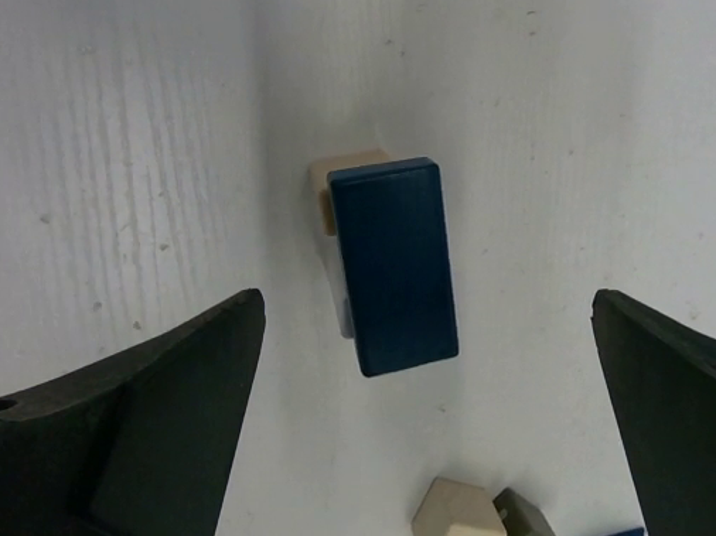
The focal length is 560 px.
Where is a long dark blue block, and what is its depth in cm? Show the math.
Position in the image: (388, 205)
Endpoints: (382, 164), (414, 365)
Apparent span = sqrt((414 - 382)**2 + (365 - 164)**2) = 204 px
Real span ~ 5.9 cm
Depth = focal length * real span / apparent span = 560 * 5.9 / 204 = 16.2 cm
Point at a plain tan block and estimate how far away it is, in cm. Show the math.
Position in the image: (457, 521)
Endpoints: (415, 515), (497, 515)
Apparent span = 497 - 415 = 82 px
Real span ~ 3.8 cm
Depth = focal length * real span / apparent span = 560 * 3.8 / 82 = 26.0 cm
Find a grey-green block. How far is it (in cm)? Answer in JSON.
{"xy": [529, 532], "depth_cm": 24.9}
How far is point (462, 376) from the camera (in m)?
0.251
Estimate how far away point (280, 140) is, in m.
0.205
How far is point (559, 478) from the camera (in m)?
0.280
